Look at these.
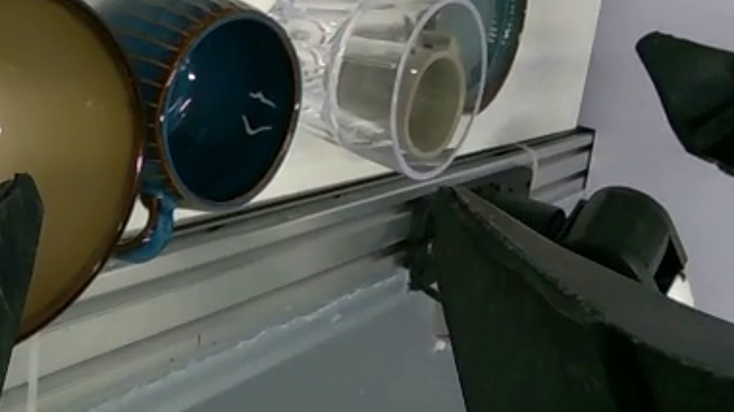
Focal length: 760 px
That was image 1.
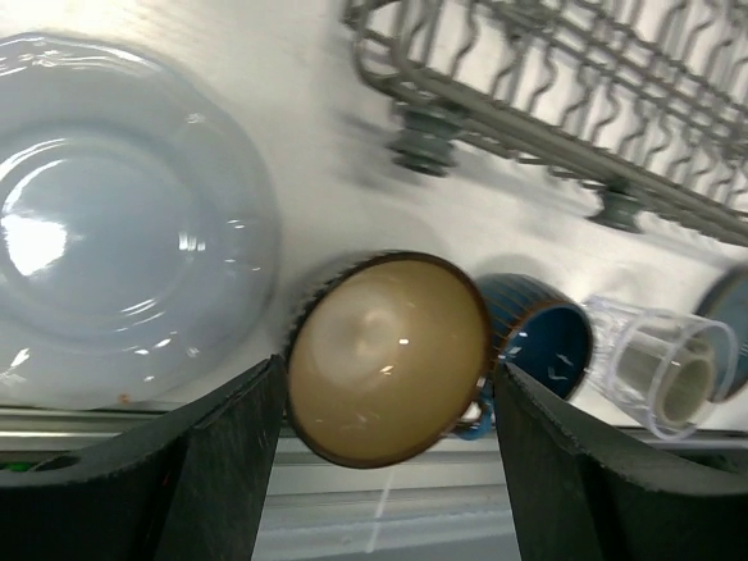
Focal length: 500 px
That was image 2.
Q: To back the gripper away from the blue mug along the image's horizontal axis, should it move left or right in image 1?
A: Right
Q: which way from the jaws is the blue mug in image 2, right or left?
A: Right
